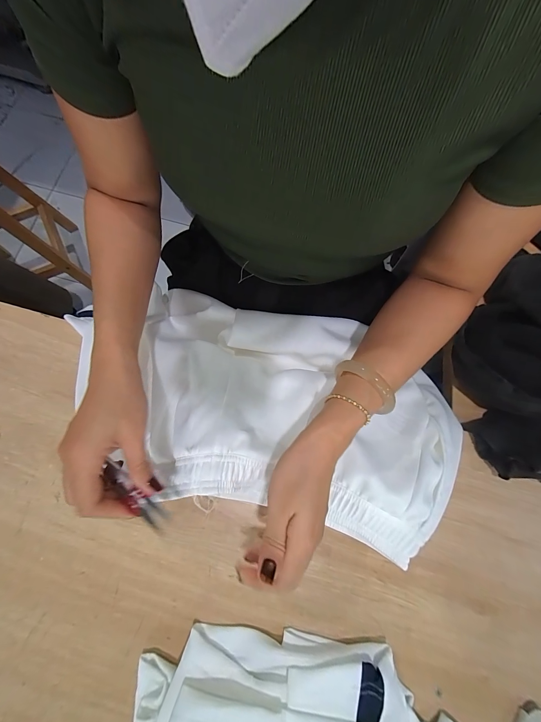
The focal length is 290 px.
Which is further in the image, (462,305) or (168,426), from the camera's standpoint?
(168,426)

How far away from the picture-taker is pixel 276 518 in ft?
0.792

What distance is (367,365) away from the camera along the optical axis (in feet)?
0.958

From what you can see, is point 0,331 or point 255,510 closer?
point 255,510

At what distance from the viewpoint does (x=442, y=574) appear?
0.340 meters

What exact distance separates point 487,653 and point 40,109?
2.378 meters

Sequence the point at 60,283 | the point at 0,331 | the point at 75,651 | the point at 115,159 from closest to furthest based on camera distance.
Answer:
the point at 115,159, the point at 75,651, the point at 0,331, the point at 60,283

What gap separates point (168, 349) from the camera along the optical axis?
367 millimetres

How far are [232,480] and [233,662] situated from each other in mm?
184

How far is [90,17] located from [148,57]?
38 mm

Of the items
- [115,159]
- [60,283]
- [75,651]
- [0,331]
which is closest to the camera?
[115,159]

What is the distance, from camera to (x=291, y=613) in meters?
0.330

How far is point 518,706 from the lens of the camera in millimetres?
312

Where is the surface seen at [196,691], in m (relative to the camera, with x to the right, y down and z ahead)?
(-0.071, 0.317, 0.281)

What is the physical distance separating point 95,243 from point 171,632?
1.436 feet

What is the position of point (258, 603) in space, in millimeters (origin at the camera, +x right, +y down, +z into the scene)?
(-13, 274, 332)

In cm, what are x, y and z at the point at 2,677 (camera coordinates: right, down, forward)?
(-27.9, 32.9, 30.5)

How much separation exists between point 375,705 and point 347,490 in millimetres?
189

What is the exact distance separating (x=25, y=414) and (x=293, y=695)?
16.88 inches

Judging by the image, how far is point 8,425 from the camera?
14.39 inches

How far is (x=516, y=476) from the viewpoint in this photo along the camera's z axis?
349 millimetres

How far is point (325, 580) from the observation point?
340mm

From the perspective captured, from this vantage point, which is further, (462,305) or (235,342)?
(235,342)
